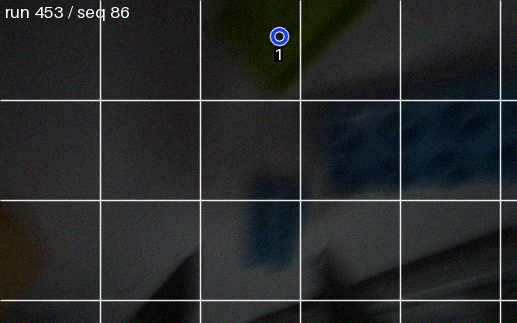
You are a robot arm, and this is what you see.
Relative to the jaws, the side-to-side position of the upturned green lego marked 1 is 0.8 cm to the right.
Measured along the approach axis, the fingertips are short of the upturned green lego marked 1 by 1.0 cm.
